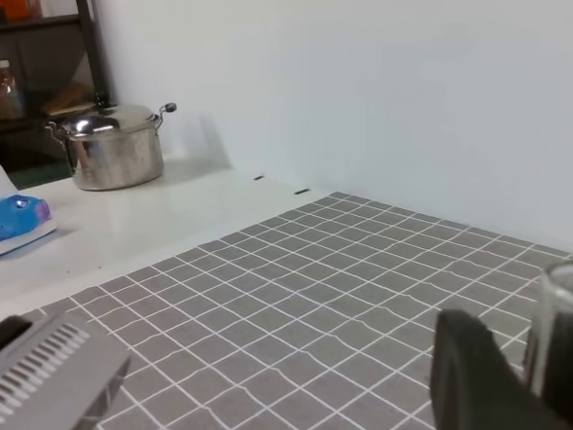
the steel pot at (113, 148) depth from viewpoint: 46.3 in
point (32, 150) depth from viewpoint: 73.1 in
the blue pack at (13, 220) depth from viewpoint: 37.2 in
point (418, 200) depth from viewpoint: 36.2 in
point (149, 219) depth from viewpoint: 40.0 in
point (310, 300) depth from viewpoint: 27.2 in
